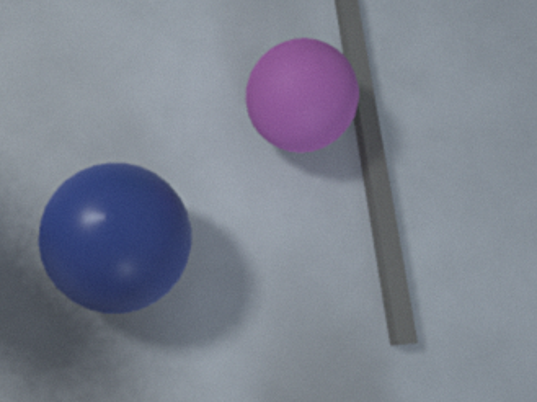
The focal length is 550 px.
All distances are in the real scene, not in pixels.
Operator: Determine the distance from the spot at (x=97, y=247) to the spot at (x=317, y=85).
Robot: 12.3 cm
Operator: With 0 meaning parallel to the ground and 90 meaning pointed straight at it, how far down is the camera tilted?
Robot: 69 deg
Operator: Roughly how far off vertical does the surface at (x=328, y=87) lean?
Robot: 67 deg
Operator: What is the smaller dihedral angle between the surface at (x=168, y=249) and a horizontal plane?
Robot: 50 deg
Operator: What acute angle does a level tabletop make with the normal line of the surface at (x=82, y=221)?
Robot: 70 deg
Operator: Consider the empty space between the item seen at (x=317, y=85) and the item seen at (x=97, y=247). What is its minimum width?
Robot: 5.6 cm
